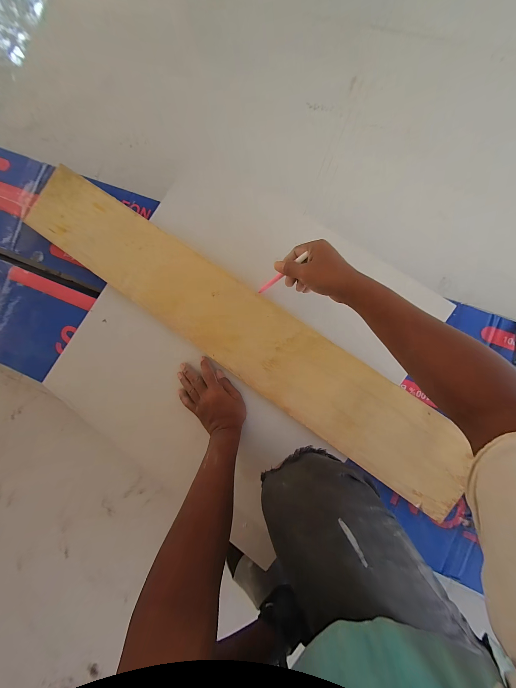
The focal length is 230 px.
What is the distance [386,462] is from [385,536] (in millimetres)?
153

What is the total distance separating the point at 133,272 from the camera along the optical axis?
45.7 centimetres

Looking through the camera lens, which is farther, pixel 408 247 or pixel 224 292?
pixel 408 247

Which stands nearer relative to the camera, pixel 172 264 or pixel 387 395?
pixel 387 395

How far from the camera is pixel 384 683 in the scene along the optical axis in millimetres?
158

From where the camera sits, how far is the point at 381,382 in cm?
40.9

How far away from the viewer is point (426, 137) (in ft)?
1.918

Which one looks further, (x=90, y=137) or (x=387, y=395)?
(x=90, y=137)

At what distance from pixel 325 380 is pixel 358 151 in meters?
0.591

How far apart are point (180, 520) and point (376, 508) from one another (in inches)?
9.67

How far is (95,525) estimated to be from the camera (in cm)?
63.8

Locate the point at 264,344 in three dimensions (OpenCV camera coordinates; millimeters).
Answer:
(13, 1, 440)

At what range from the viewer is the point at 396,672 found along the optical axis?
0.159 m

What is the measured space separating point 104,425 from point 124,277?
1.284 ft

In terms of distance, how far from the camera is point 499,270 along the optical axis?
1.761 ft

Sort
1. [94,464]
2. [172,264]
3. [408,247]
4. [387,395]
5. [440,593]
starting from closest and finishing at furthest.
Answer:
[440,593] → [387,395] → [172,264] → [408,247] → [94,464]

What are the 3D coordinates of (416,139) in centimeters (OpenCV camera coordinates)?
(39.7, -51.2, 58.4)

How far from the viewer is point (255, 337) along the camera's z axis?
1.453 ft

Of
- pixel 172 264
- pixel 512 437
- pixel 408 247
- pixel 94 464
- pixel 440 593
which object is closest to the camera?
pixel 512 437

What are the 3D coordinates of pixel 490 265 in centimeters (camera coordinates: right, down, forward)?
(54.2, -18.3, 54.3)

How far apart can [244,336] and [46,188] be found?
0.543 m

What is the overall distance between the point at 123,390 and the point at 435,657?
672 millimetres

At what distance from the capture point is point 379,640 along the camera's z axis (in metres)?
0.185
